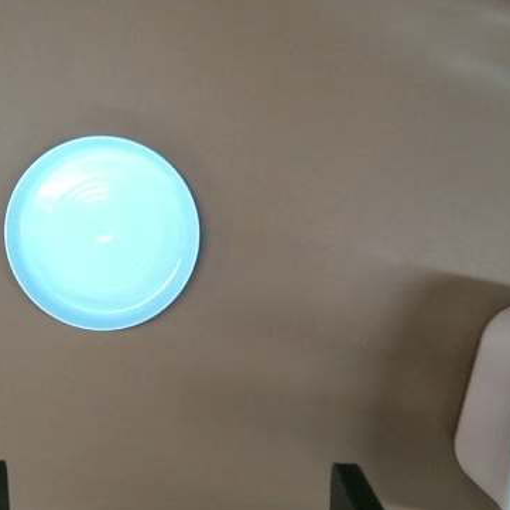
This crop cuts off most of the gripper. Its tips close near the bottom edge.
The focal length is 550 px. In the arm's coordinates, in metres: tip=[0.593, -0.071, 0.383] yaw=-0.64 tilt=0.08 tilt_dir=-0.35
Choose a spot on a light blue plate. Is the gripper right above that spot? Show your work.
Light blue plate: pixel (103, 218)
Going straight down, the gripper lands at: (163, 324)
Gap right in the picture ≈ -0.057 m
Gap up in the picture ≈ 0.107 m
Picture right, in the arm's axes = (cos(yaw), sin(yaw)) = (cos(-0.64), sin(-0.64)) = (0.802, -0.597)
Picture up, in the arm's axes = (-sin(yaw), cos(yaw)) = (0.597, 0.802)
Move = gap right · picture right + gap up · picture up = -0.057 · (0.802, -0.597) + 0.107 · (0.597, 0.802) = (0.018, 0.120) m
Goal = tip + move = (0.593, -0.071) + (0.018, 0.120) = (0.611, 0.049) m
Distance to move = √(0.018² + 0.120²) = 0.121 m
Lined up (within 0.02 m)? 0.121 ≥ 0.02, so no
